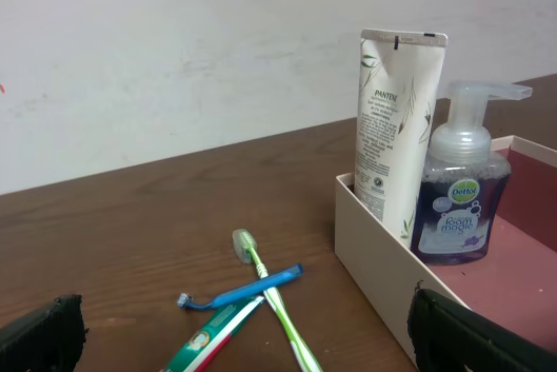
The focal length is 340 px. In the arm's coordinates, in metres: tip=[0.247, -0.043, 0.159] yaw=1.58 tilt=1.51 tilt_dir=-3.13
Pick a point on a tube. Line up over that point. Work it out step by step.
Tube: at (401, 55)
Going straight down, the gripper lands: below the image
Gap right in the image ≈ 0.111 m
Gap up in the image ≈ 0.172 m
Image right, in the arm's axes = (cos(yaw), sin(yaw)) = (cos(1.58), sin(1.58)) = (-0.009, 1.000)
Image up, in the arm's axes = (-sin(yaw), cos(yaw)) = (-1.000, -0.009)
Move = gap right * image right + gap up * image up = 0.111 * (-0.009, 1.000) + 0.172 * (-1.000, -0.009) = (-0.173, 0.109) m
Goal = tip + move = (0.247, -0.043) + (-0.173, 0.109) = (0.074, 0.066) m
Distance to move = sqrt((-0.173)^2 + 0.109^2) = 0.204 m
Lined up before moving (within 0.02 m)? 0.204 >= 0.02, so no
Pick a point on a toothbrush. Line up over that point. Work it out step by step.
Toothbrush: at (254, 288)
Going straight down, the gripper lands: below the image
Gap right in the image ≈ -0.004 m
Gap up in the image ≈ 0.159 m
Image right, in the arm's axes = (cos(yaw), sin(yaw)) = (cos(1.58), sin(1.58)) = (-0.009, 1.000)
Image up, in the arm's axes = (-sin(yaw), cos(yaw)) = (-1.000, -0.009)
Move = gap right * image right + gap up * image up = -0.004 * (-0.009, 1.000) + 0.159 * (-1.000, -0.009) = (-0.159, -0.005) m
Goal = tip + move = (0.247, -0.043) + (-0.159, -0.005) = (0.088, -0.048) m
Distance to move = sqrt((-0.159)^2 + (-0.005)^2) = 0.159 m
Lined up before moving (within 0.02 m)? 0.159 >= 0.02, so no
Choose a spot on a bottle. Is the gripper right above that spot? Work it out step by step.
Bottle: at (466, 171)
Going straight down, the gripper lands: below the image
Gap right in the image ≈ 0.177 m
Gap up in the image ≈ 0.178 m
Image right, in the arm's axes = (cos(yaw), sin(yaw)) = (cos(1.58), sin(1.58)) = (-0.009, 1.000)
Image up, in the arm's axes = (-sin(yaw), cos(yaw)) = (-1.000, -0.009)
Move = gap right * image right + gap up * image up = 0.177 * (-0.009, 1.000) + 0.178 * (-1.000, -0.009) = (-0.180, 0.175) m
Goal = tip + move = (0.247, -0.043) + (-0.180, 0.175) = (0.067, 0.132) m
Distance to move = sqrt((-0.180)^2 + 0.175^2) = 0.251 m
Lined up (within 0.02 m)? 0.251 >= 0.02, so no
